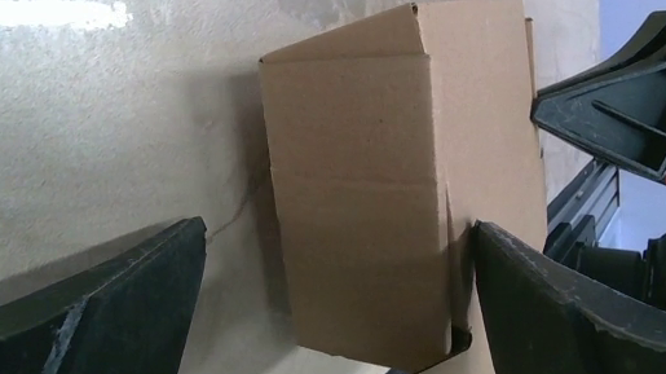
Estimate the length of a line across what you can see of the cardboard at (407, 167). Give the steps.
Actual size: about 9.4 cm
Edge pixels: (389, 12), (431, 365)
Size in pixels = sqrt((431 - 389)^2 + (365 - 12)^2) = 355 px
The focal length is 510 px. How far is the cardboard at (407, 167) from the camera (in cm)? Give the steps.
Distance from the camera = focal length * actual size / size in pixels = 510 * 9.4 / 355 = 13.5 cm
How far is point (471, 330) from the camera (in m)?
0.139
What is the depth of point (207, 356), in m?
0.165
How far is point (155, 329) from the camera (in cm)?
11.2
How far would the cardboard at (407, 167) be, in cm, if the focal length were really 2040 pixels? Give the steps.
Distance from the camera = focal length * actual size / size in pixels = 2040 * 9.4 / 355 = 54.0 cm
